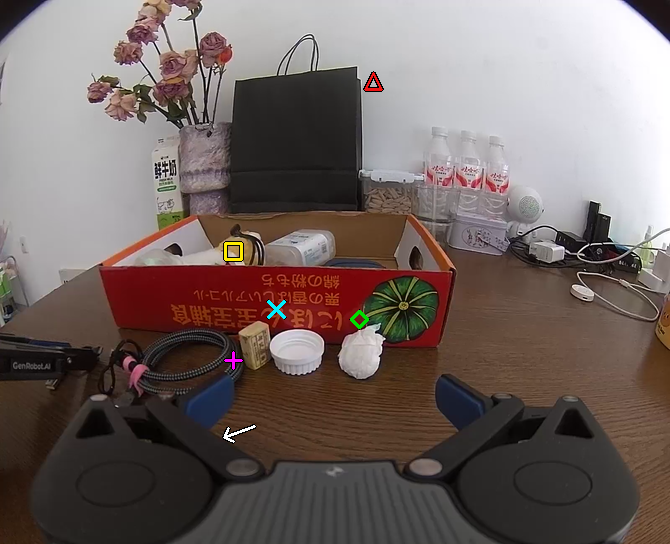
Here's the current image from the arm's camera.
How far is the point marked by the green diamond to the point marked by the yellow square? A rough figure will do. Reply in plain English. Approximately 17 centimetres.
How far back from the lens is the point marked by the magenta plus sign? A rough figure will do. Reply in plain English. Depth: 22 centimetres.
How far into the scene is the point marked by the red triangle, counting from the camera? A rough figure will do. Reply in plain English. The point marked by the red triangle sits about 53 centimetres away.
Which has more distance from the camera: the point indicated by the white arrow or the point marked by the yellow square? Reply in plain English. I'd go with the point marked by the yellow square.
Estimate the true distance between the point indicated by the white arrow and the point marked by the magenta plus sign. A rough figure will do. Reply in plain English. The distance is about 6 centimetres.
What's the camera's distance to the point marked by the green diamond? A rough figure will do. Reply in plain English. Roughly 25 centimetres from the viewpoint.
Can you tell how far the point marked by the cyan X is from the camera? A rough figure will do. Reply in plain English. The camera is 25 centimetres from the point marked by the cyan X.
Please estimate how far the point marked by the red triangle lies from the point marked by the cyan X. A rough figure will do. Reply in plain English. It's about 57 centimetres.
